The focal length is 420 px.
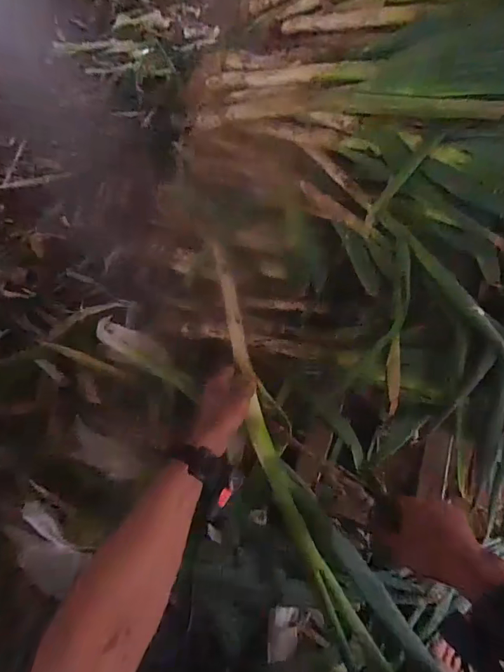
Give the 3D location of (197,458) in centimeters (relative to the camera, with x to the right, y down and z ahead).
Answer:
(-6.1, 14.3, 49.6)

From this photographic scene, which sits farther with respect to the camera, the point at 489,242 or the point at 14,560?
the point at 14,560

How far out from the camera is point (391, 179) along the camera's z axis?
1.858 feet

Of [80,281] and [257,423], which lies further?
[80,281]

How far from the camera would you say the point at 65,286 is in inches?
49.87

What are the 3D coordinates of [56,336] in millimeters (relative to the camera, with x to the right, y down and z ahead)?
(-504, 2, 1142)

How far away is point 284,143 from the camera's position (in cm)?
68.3

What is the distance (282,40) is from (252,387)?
65.0cm

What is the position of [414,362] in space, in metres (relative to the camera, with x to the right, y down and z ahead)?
(0.251, 0.040, 0.623)

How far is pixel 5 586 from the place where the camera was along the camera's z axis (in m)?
0.847

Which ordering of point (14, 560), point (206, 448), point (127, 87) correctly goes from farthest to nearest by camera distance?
1. point (127, 87)
2. point (14, 560)
3. point (206, 448)

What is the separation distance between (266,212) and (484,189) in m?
0.350

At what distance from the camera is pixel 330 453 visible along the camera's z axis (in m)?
0.648

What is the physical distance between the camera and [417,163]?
1.782 ft

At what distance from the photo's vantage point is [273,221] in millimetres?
731

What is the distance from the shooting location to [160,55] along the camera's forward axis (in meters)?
2.039

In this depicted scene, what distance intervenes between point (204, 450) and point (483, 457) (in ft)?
1.479

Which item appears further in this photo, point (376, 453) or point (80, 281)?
point (80, 281)

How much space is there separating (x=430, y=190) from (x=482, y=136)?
84 millimetres

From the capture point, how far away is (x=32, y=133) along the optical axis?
5.764 ft

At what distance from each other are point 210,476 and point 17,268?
1.060m

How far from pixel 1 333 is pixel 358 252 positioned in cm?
98.6

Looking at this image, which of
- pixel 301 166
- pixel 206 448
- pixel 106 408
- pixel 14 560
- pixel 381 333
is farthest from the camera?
pixel 106 408
